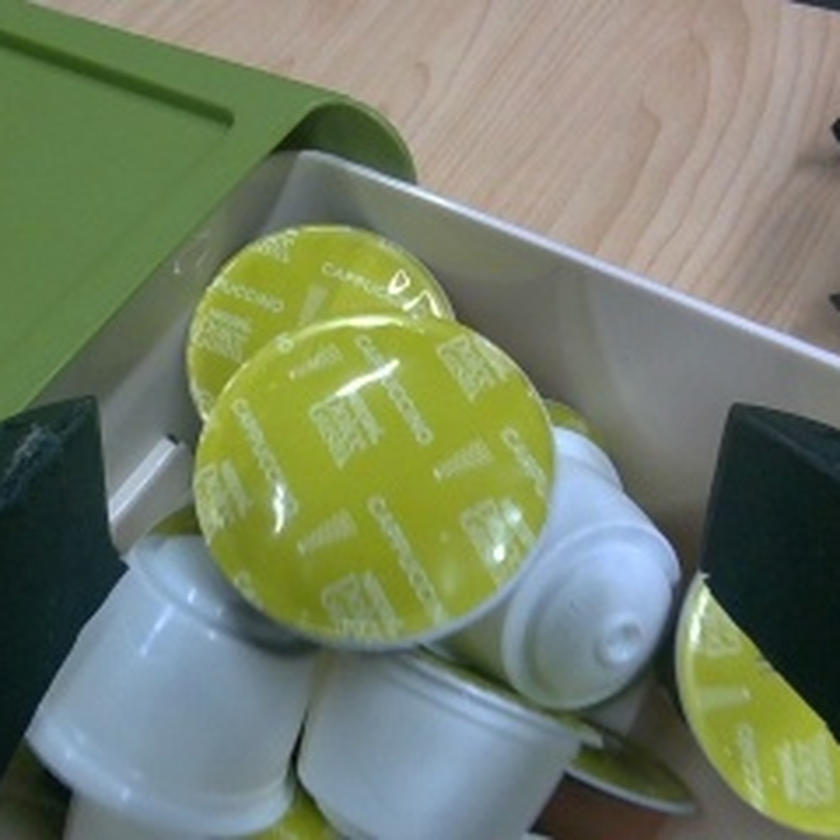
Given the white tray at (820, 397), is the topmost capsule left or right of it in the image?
left

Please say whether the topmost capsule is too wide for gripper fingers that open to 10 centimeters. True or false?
false

